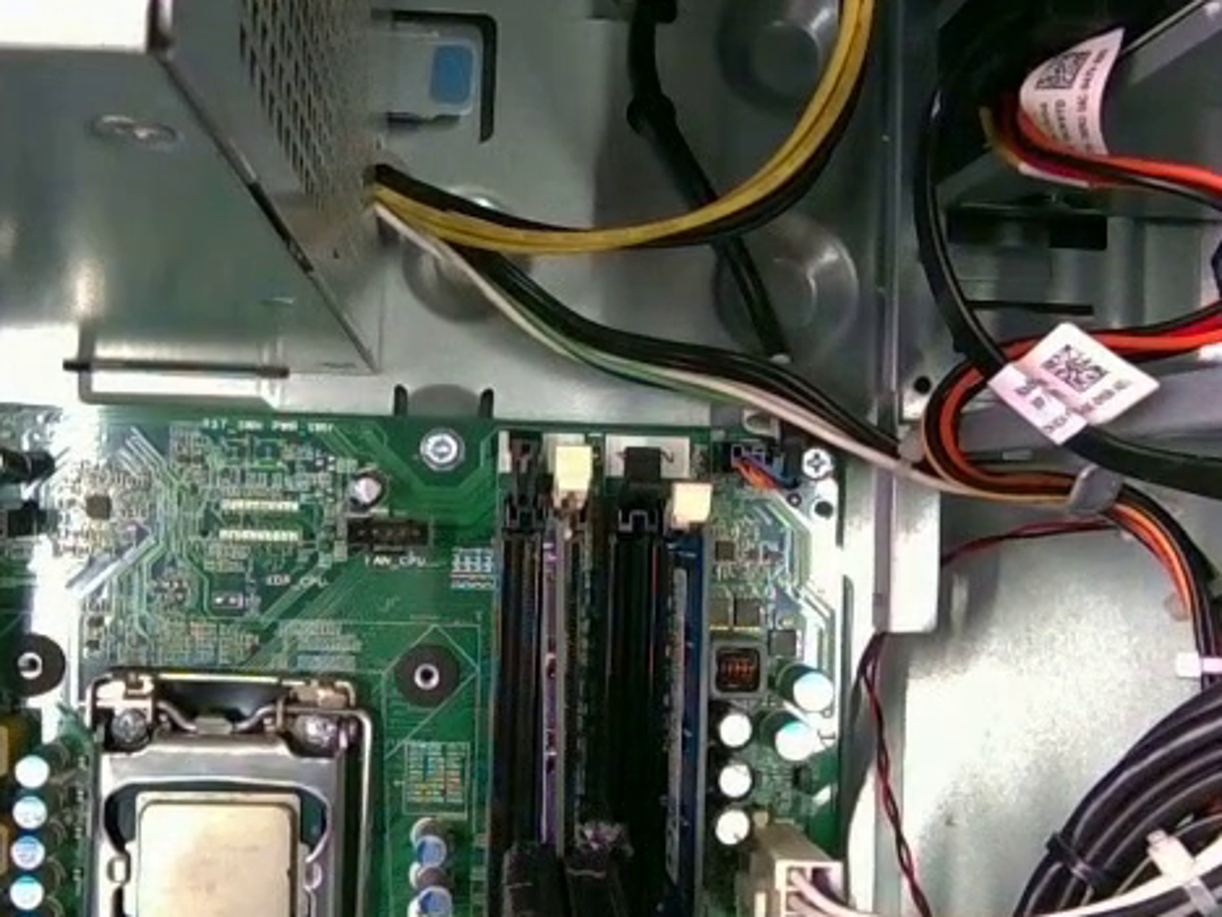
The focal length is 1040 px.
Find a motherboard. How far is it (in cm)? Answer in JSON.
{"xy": [270, 521], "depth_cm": 20.1}
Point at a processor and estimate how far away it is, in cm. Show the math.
Position in the image: (218, 879)
Opposite edges: (129, 880), (301, 880)
Apparent span = 301 - 129 = 172 px
True span ~ 3.2 cm
Distance from the camera = focal length * true span / apparent span = 1040 * 3.2 / 172 = 19.3 cm
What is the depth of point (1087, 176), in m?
0.146
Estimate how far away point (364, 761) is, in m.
0.197
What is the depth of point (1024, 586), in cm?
22.2
